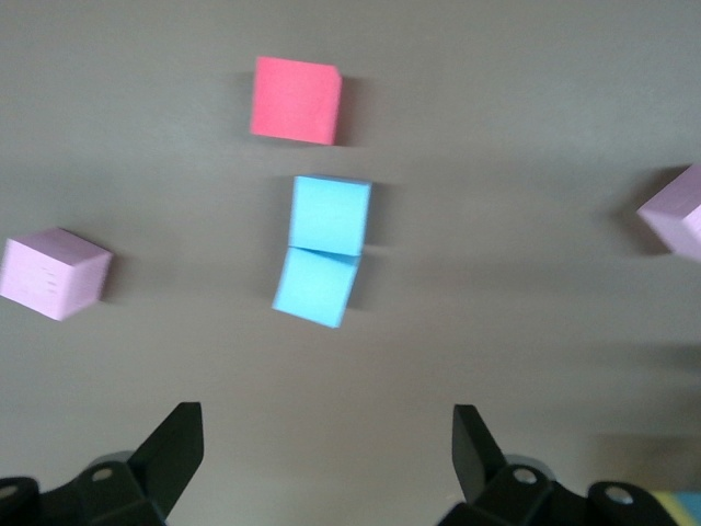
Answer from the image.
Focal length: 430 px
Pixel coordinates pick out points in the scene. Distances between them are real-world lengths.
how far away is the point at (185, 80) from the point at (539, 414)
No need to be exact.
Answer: 0.50 metres
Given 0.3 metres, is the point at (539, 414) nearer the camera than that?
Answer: no
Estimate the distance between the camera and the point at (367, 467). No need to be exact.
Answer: 0.50 metres
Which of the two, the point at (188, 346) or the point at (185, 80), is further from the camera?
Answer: the point at (188, 346)
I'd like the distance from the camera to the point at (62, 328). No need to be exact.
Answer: 0.48 metres
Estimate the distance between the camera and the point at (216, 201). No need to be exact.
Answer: 0.42 metres
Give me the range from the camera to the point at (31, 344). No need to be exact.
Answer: 0.48 metres
